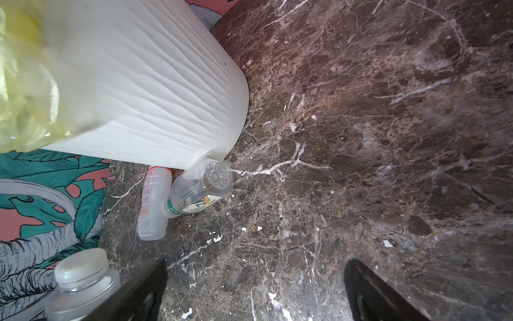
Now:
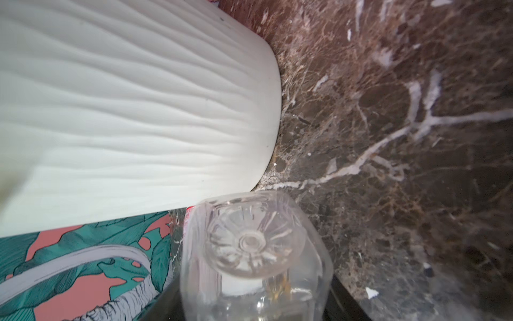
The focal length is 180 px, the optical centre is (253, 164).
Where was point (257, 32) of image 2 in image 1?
[242, 68]
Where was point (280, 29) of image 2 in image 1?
[256, 78]
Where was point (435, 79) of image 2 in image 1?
[303, 145]
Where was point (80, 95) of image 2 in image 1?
[150, 93]
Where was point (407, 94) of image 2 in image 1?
[295, 147]
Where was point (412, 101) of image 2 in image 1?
[295, 151]
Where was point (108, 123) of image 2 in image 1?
[155, 110]
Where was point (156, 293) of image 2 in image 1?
[77, 241]
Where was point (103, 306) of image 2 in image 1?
[9, 243]
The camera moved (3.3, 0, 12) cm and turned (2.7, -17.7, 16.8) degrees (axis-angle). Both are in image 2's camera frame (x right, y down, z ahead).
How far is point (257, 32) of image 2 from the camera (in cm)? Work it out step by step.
In image 1: (242, 68)
Lens distortion: small, but non-square pixels can throw off triangulation
Depth by eye ≈ 23.3 cm
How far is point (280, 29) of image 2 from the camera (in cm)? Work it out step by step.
In image 1: (256, 78)
Lens distortion: small, but non-square pixels can throw off triangulation
Depth by eye ≈ 19.9 cm
